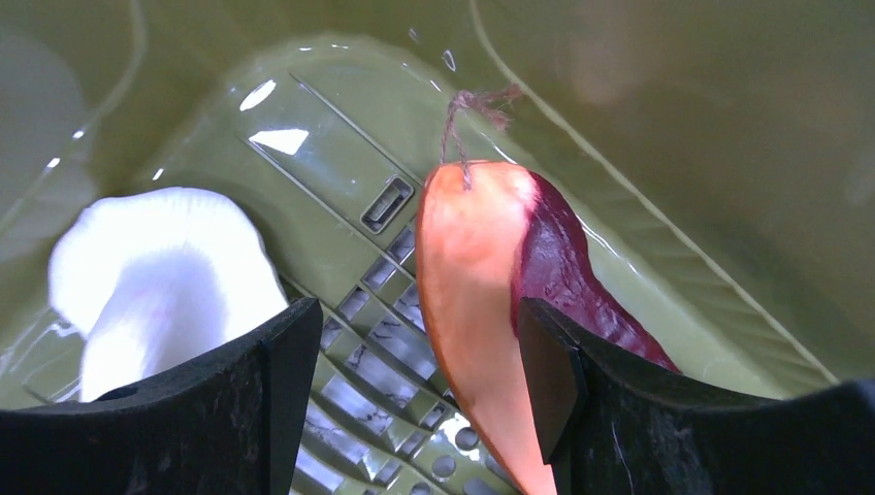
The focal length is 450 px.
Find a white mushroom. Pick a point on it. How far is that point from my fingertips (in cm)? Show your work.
Where the fingertips would meet: pixel (420, 305), depth ≈ 14.9 cm
White mushroom: pixel (155, 268), depth ≈ 15.1 cm
Ahead = object depth - fingertip depth = 15.1 - 14.9 = 0.2 cm
Right of the fingertips ≈ -9.1 cm
Down from the fingertips ≈ -1.2 cm
Total distance = √(ahead² + right² + down²) = √(0.2² + (-9.1)² + (-1.2)²) = 9.2 cm
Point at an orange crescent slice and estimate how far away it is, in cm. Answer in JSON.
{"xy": [470, 289], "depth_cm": 14.9}
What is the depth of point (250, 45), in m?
0.156
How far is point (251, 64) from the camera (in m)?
0.163
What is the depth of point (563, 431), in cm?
9.9
